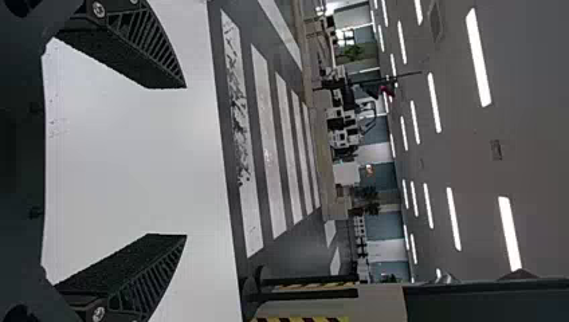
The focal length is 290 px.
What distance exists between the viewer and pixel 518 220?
3317 millimetres

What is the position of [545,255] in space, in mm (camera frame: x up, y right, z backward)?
(-958, 2560, -2889)

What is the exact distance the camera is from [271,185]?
11.151ft

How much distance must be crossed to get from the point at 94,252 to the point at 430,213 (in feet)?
28.928

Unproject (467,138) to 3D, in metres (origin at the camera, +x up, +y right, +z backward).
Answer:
(0.329, 2.806, -4.551)

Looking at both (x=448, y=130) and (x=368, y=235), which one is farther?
(x=368, y=235)

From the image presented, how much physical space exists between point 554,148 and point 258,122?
2.790m

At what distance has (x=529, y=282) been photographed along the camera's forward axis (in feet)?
4.363

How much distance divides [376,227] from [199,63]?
1289.7 cm

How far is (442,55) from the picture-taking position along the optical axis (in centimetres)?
521.3

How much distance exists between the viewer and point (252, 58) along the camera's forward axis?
3.384m

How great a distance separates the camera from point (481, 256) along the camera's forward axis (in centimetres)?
466.9

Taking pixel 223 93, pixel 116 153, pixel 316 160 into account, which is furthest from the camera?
pixel 316 160

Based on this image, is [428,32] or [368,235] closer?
[428,32]

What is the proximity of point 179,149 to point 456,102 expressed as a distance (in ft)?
17.510

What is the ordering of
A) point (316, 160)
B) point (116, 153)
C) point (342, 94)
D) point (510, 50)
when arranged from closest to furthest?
1. point (116, 153)
2. point (510, 50)
3. point (316, 160)
4. point (342, 94)

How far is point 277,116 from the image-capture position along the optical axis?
4.036 m

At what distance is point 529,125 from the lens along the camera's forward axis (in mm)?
2860

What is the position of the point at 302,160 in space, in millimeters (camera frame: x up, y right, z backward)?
(-10, 246, -5326)

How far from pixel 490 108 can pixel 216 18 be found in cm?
341.8

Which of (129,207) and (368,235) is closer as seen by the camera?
(129,207)

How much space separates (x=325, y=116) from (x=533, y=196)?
5.886 m

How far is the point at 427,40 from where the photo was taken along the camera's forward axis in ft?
19.590
